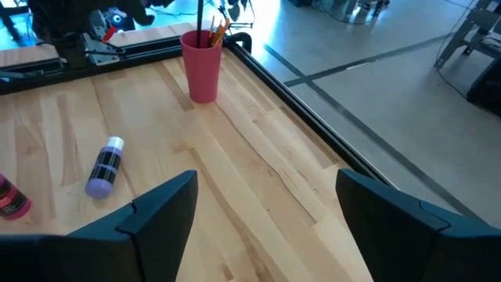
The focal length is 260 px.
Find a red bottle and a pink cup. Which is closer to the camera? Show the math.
Red bottle: at (14, 202), depth ~ 33.0 cm
Pink cup: at (200, 58), depth ~ 45.8 cm
Depths: 33.0 < 45.8
Closer: red bottle
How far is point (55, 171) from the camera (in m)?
0.40
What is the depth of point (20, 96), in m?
0.51
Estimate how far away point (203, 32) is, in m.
0.48
